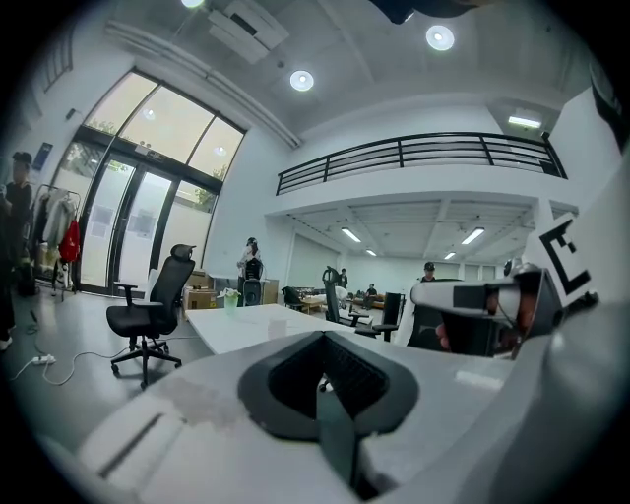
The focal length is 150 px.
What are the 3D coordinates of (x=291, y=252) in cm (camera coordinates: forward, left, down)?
(433.1, 77.5, -7.3)

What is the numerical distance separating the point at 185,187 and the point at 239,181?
1196 mm

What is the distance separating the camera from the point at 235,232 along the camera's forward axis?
3.070 meters

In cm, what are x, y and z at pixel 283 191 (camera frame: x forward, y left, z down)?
(367.2, 92.4, -167.3)

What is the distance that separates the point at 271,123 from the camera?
3.055 metres

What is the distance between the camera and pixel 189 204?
7.851 ft

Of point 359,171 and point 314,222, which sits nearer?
point 359,171

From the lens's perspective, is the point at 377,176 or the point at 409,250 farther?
the point at 409,250

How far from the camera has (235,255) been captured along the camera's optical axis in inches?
121.88

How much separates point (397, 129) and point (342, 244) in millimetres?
4501

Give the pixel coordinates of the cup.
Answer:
(279, 327)

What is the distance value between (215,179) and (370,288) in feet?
18.906

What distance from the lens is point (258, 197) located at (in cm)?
343.5

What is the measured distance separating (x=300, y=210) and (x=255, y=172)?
5.408 feet

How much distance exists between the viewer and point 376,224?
366.0cm

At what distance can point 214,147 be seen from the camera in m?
2.546

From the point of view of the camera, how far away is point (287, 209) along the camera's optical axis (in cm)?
312.0

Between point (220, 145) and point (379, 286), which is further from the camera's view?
point (379, 286)
